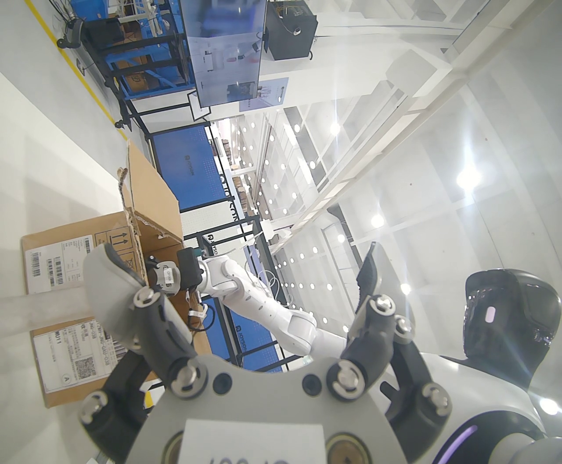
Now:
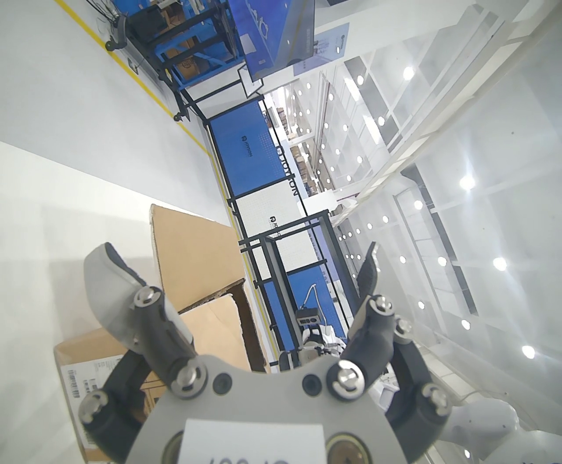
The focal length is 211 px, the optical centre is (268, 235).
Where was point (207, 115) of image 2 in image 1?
[150, 130]
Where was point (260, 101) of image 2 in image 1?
[206, 127]
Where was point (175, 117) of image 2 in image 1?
[117, 124]
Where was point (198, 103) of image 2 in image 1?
[143, 117]
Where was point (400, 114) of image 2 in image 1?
[327, 162]
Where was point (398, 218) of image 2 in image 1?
[325, 249]
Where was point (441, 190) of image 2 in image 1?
[357, 226]
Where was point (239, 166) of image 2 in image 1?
[180, 184]
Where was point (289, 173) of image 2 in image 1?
[229, 196]
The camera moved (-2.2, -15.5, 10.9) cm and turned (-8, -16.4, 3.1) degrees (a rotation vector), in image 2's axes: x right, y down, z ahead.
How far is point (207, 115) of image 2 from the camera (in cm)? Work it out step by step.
Same point in image 1: (150, 130)
Lens distortion: small
With the camera's turn undone = (150, 130) rotated by (8, 16.4, -3.1) degrees = (209, 110)
Disparity in y = 110 - 115 = -5 px, too small to triangulate
Depth by eye ≈ 363.5 cm
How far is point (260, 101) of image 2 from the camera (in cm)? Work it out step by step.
Same point in image 1: (206, 127)
Lens distortion: small
With the camera's turn undone = (206, 127) rotated by (8, 16.4, -3.1) degrees = (259, 95)
Disparity in y = 95 - 101 = -6 px, too small to triangulate
Depth by eye ≈ 355.6 cm
